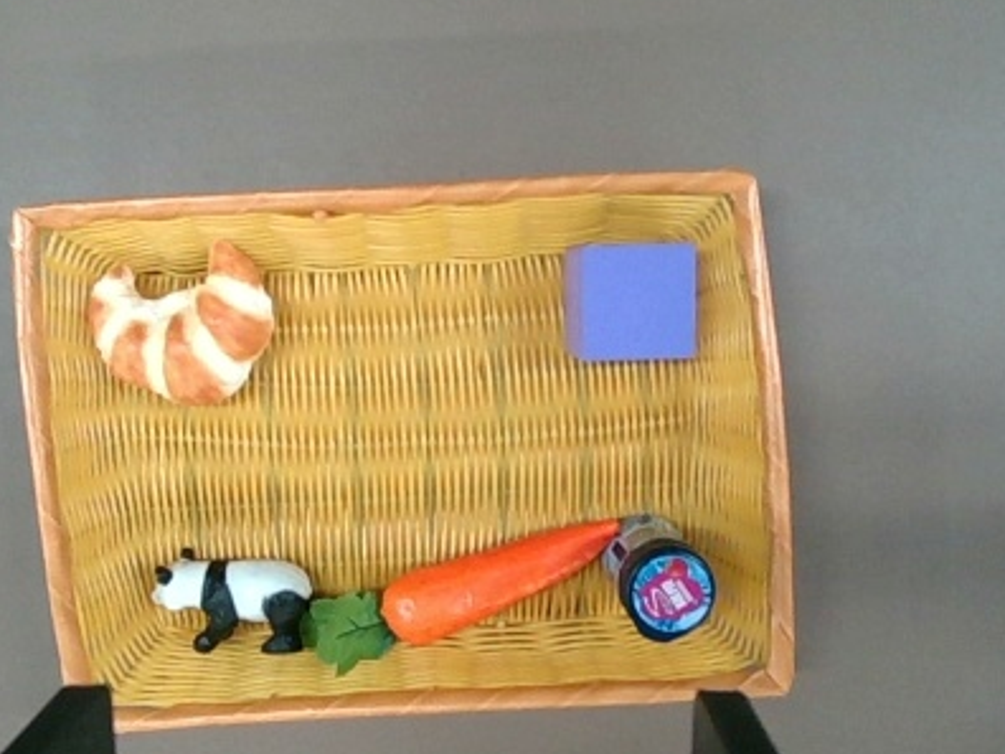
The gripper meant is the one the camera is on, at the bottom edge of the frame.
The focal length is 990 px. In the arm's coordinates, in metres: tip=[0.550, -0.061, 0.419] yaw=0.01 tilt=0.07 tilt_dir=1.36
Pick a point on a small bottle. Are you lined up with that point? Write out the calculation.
Small bottle: pixel (666, 590)
Spot straight below the gripper: (438, 470)
Gap right in the picture ≈ 0.116 m
Gap up in the picture ≈ -0.054 m
Picture right, in the arm's axes = (cos(yaw), sin(yaw)) = (cos(0.01), sin(0.01)) = (1.000, 0.010)
Picture up, in the arm's axes = (-sin(yaw), cos(yaw)) = (-0.010, 1.000)
Move = gap right × picture right + gap up × picture up = 0.116 × (1.000, 0.010) + (-0.054) × (-0.010, 1.000) = (0.117, -0.053) m
Goal = tip + move = (0.550, -0.061) + (0.117, -0.053) = (0.667, -0.114) m
Length of the move = √(0.117² + (-0.053)²) = 0.128 m
Lined up (within 0.02 m)? 0.128 ≥ 0.02, so no
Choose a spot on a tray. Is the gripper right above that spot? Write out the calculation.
Tray: pixel (39, 445)
Spot straight below the gripper: (438, 470)
Gap right in the picture ≈ -0.208 m
Gap up in the picture ≈ 0.023 m
Picture right, in the arm's axes = (cos(yaw), sin(yaw)) = (cos(0.01), sin(0.01)) = (1.000, 0.010)
Picture up, in the arm's axes = (-sin(yaw), cos(yaw)) = (-0.010, 1.000)
Move = gap right × picture right + gap up × picture up = -0.208 × (1.000, 0.010) + 0.023 × (-0.010, 1.000) = (-0.208, 0.021) m
Goal = tip + move = (0.550, -0.061) + (-0.208, 0.021) = (0.342, -0.040) m
Length of the move = √((-0.208)² + 0.021²) = 0.209 m
Lined up (within 0.02 m)? 0.209 ≥ 0.02, so no
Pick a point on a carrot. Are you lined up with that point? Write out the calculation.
Carrot: pixel (498, 575)
Spot straight below the gripper: (438, 470)
Gap right in the picture ≈ 0.034 m
Gap up in the picture ≈ -0.057 m
Picture right, in the arm's axes = (cos(yaw), sin(yaw)) = (cos(0.01), sin(0.01)) = (1.000, 0.010)
Picture up, in the arm's axes = (-sin(yaw), cos(yaw)) = (-0.010, 1.000)
Move = gap right × picture right + gap up × picture up = 0.034 × (1.000, 0.010) + (-0.057) × (-0.010, 1.000) = (0.035, -0.057) m
Goal = tip + move = (0.550, -0.061) + (0.035, -0.057) = (0.585, -0.118) m
Length of the move = √(0.035² + (-0.057)²) = 0.067 m
Lined up (within 0.02 m)? 0.067 ≥ 0.02, so no
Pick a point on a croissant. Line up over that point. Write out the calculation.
Croissant: pixel (183, 323)
Spot straight below the gripper: (438, 470)
Gap right in the picture ≈ -0.135 m
Gap up in the picture ≈ 0.086 m
Picture right, in the arm's axes = (cos(yaw), sin(yaw)) = (cos(0.01), sin(0.01)) = (1.000, 0.010)
Picture up, in the arm's axes = (-sin(yaw), cos(yaw)) = (-0.010, 1.000)
Move = gap right × picture right + gap up × picture up = -0.135 × (1.000, 0.010) + 0.086 × (-0.010, 1.000) = (-0.136, 0.085) m
Goal = tip + move = (0.550, -0.061) + (-0.136, 0.085) = (0.414, 0.024) m
Length of the move = √((-0.136)² + 0.085²) = 0.160 m
Lined up before the move (within 0.02 m)? 0.160 ≥ 0.02, so no
